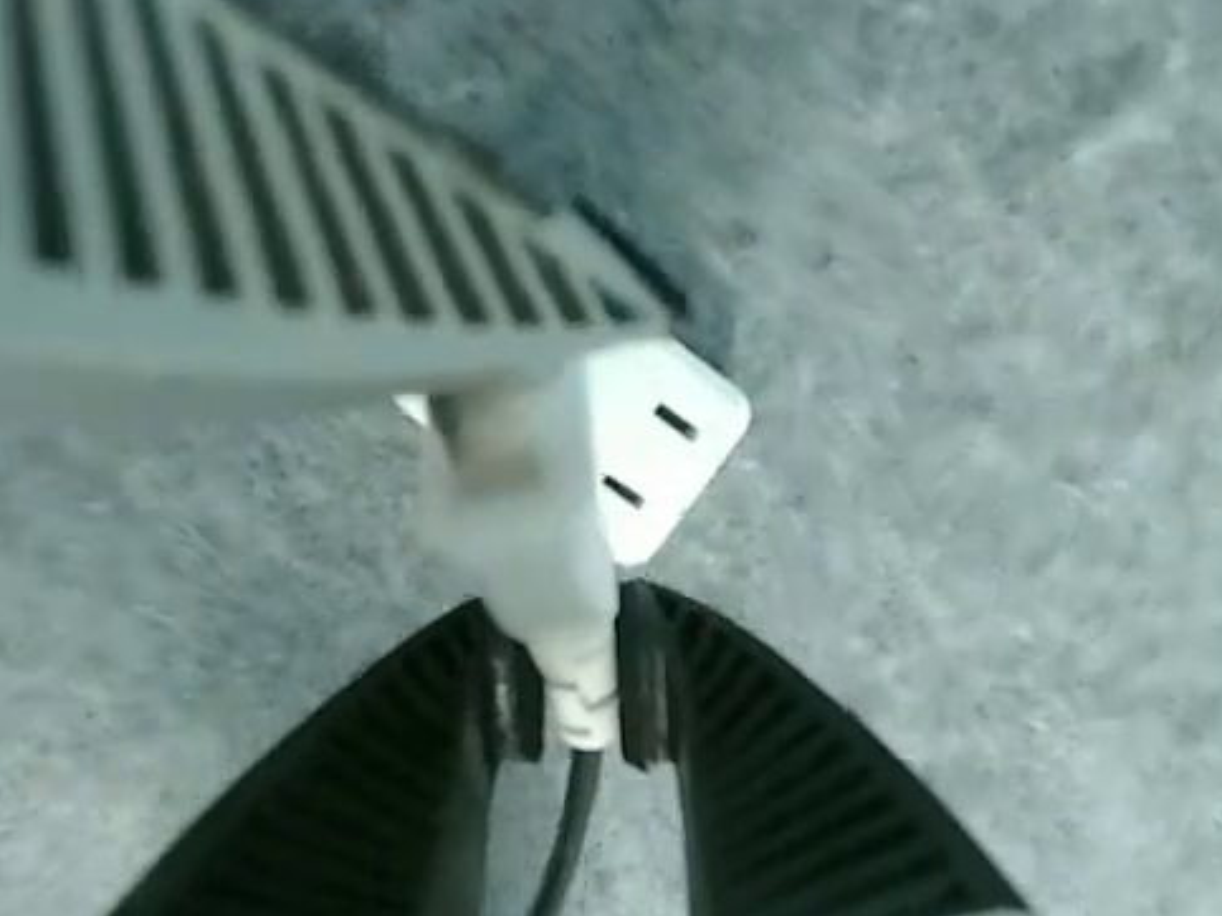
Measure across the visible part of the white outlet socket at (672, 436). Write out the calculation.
Real span ≈ 2.8 cm
Edges: (661, 341), (682, 519)
Span in the image = √((682 - 661)² + (519 - 341)²) = 179 px
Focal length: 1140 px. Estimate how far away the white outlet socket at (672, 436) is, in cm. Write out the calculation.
Distance = focal length · real span / span in the image = 1140 · 2.8 / 179 = 17.8 cm
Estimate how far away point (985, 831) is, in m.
0.196
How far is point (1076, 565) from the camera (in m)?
0.187
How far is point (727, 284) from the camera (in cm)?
17.5
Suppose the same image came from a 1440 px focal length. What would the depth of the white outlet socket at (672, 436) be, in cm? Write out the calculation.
Distance = focal length · real span / span in the image = 1440 · 2.8 / 179 = 22.5 cm
